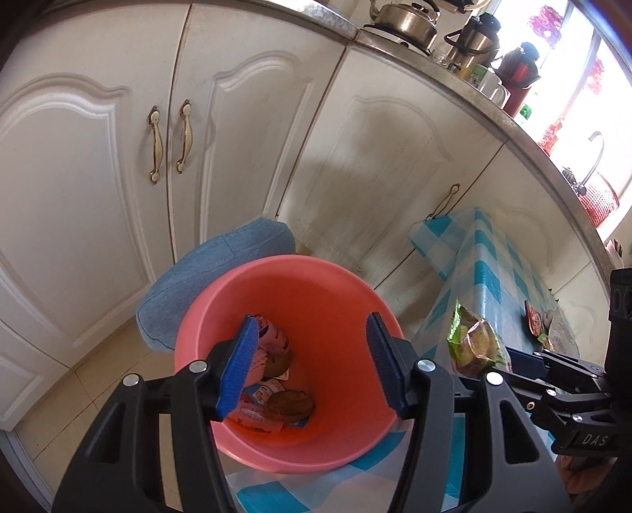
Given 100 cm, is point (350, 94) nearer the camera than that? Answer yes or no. yes
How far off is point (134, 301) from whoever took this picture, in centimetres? 46.4 cm or so.
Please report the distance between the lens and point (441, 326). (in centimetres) About 26.1 cm.
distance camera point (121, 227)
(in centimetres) Approximately 31.3 cm.
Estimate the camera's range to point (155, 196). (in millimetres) 343 mm from the camera.
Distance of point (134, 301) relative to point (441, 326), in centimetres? Looks like 62.5 cm.
